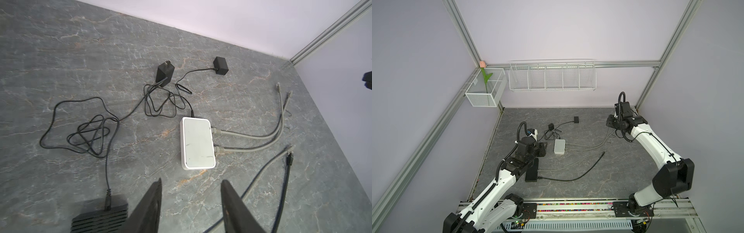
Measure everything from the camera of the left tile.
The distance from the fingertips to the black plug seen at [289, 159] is 41.1 centimeters.
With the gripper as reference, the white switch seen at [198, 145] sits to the right.
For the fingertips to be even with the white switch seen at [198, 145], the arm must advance 16.4 centimeters.
